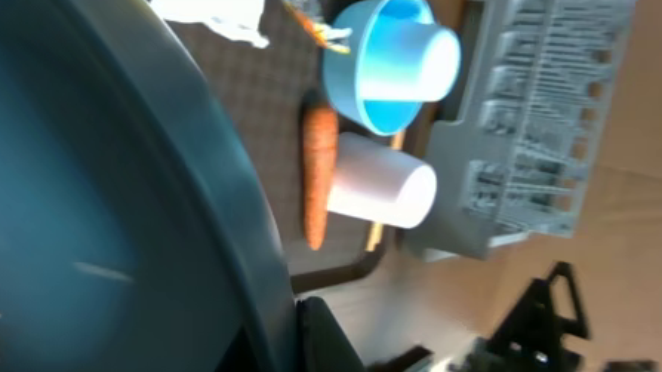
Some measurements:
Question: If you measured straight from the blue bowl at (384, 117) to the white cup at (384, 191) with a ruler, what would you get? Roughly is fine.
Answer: 3 inches

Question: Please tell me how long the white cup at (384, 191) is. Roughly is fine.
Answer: 3 inches

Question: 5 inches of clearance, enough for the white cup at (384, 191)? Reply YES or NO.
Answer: YES

